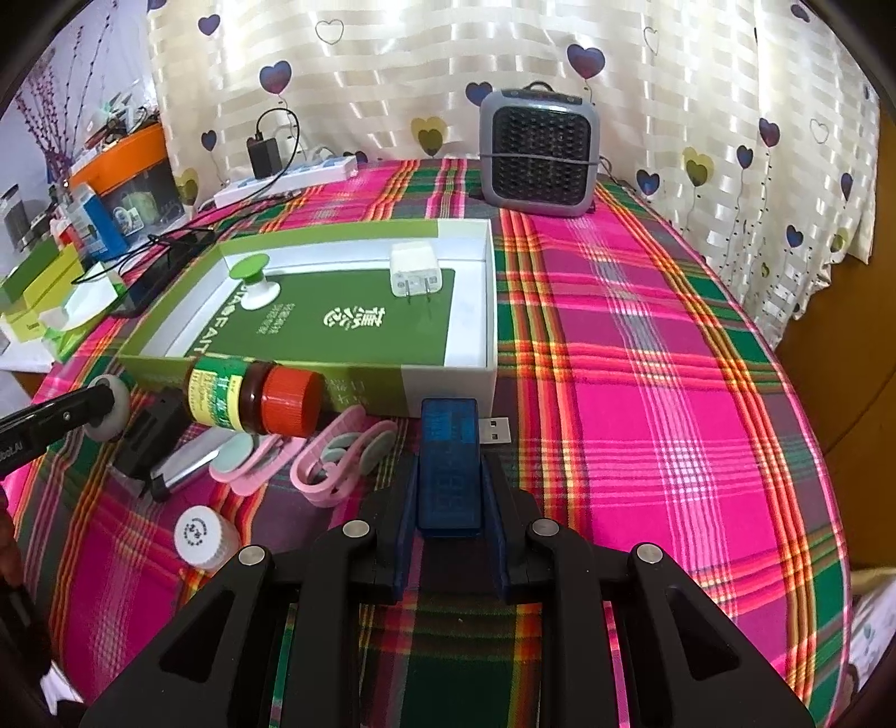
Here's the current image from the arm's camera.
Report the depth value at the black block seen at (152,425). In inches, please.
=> Approx. 5.4 in
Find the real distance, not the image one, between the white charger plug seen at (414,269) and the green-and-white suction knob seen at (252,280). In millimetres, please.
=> Approx. 120 mm
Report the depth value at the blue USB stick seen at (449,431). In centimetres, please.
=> Approx. 12.3 cm
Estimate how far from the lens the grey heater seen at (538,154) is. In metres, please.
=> Approx. 0.267 m
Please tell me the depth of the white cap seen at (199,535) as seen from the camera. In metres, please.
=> Approx. 0.102 m
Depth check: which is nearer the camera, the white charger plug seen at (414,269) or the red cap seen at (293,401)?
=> The red cap
